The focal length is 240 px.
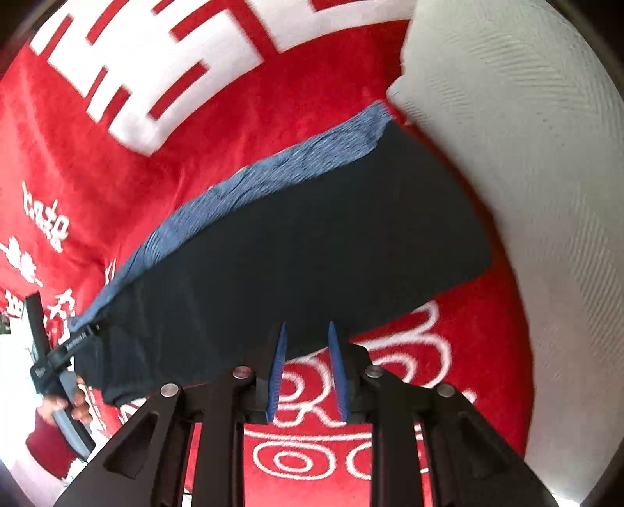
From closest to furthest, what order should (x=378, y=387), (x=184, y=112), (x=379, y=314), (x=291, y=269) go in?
(x=378, y=387), (x=379, y=314), (x=291, y=269), (x=184, y=112)

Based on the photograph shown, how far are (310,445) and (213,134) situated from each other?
343 mm

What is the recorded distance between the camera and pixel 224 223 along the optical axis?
0.18 metres

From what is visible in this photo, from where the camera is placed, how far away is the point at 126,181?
266mm

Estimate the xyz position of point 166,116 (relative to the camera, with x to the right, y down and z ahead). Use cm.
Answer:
(-16.2, -17.2, 20.3)

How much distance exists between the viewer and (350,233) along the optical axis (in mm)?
140

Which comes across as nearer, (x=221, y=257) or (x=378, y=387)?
(x=378, y=387)

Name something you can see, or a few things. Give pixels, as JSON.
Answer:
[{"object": "white pillow", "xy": [527, 176]}]

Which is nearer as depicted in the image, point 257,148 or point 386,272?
point 386,272

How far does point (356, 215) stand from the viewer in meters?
0.14

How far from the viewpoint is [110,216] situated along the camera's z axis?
31.6 centimetres

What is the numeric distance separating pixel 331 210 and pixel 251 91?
0.616 feet

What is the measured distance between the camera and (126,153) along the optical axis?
0.732 feet

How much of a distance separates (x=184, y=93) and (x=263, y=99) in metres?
0.09

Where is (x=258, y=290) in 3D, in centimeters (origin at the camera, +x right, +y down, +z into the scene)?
(-3.3, 1.7, 16.1)

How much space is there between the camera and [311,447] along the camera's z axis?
0.15 m

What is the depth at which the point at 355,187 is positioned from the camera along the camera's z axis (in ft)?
0.46

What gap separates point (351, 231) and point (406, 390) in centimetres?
9.5
